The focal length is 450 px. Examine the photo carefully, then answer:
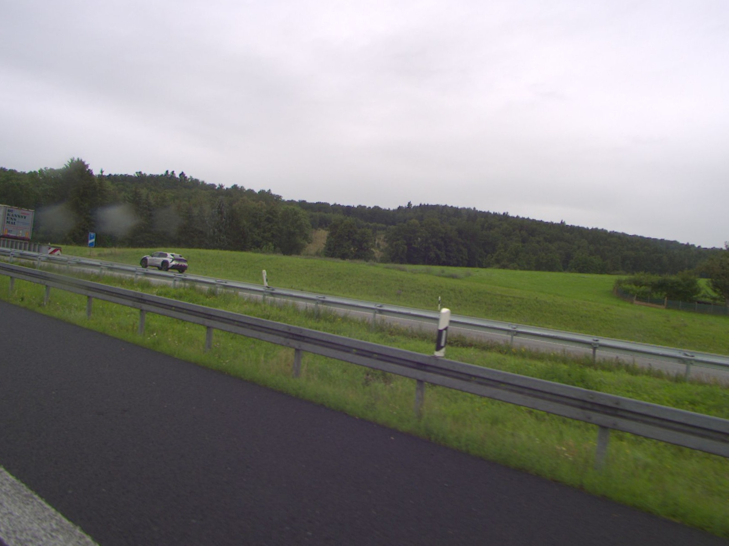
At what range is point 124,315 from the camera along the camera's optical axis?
10.8m

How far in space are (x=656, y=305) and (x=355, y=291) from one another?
91.3 ft

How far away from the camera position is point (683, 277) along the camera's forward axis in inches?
1704

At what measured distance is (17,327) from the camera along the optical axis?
25.9ft

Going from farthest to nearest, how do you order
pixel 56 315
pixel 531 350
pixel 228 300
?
pixel 228 300, pixel 531 350, pixel 56 315

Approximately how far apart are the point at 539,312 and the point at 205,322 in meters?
27.6

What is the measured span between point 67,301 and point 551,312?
92.1ft

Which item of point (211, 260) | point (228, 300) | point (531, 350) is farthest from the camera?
point (211, 260)

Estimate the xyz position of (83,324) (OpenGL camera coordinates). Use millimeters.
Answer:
(-5547, -981, -9152)

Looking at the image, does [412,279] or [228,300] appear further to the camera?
[412,279]

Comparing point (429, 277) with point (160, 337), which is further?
point (429, 277)

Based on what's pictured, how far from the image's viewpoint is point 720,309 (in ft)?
130

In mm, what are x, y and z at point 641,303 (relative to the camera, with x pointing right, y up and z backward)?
(25570, -2698, -40199)

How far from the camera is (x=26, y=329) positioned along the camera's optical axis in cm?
779

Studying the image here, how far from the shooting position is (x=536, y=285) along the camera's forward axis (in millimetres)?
44535

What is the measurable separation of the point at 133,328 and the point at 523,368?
25.2 feet

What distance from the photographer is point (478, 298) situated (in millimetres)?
33786

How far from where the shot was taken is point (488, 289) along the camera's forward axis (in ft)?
116

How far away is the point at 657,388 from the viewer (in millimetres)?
7211

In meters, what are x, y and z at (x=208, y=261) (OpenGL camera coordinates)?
(-16.43, 1.14, -48.31)

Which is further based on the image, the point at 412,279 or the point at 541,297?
the point at 412,279

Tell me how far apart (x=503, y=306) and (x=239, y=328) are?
1104 inches

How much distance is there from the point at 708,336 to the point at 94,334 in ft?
102
